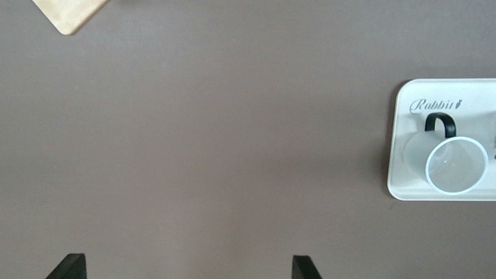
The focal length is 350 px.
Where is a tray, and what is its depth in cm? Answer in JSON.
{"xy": [466, 98], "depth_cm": 60.5}
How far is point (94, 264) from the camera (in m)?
0.710
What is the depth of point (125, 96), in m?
0.632
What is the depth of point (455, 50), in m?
0.588
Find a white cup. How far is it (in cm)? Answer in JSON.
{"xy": [451, 161], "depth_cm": 62.2}
